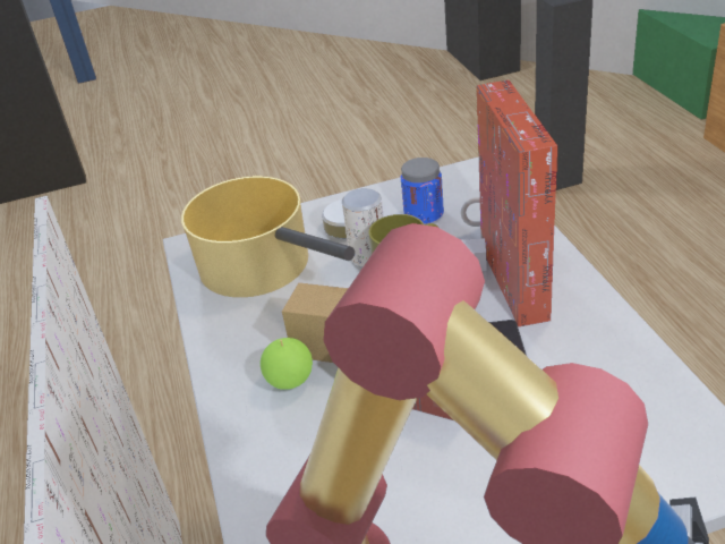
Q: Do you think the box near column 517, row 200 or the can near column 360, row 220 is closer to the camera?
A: It looks like the box is nearer.
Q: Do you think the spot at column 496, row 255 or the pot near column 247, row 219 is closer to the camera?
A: It looks like the spot at column 496, row 255 is nearer.
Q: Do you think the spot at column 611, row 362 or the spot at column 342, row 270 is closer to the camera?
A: It looks like the spot at column 611, row 362 is nearer.
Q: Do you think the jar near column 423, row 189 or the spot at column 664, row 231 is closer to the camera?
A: It looks like the jar near column 423, row 189 is nearer.
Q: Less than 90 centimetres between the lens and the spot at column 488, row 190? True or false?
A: false
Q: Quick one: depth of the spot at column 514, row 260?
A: The depth is 118 centimetres.
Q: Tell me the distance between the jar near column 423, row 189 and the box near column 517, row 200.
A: Estimated: 34 centimetres.
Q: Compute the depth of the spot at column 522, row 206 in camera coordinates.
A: Roughly 110 centimetres from the viewpoint.
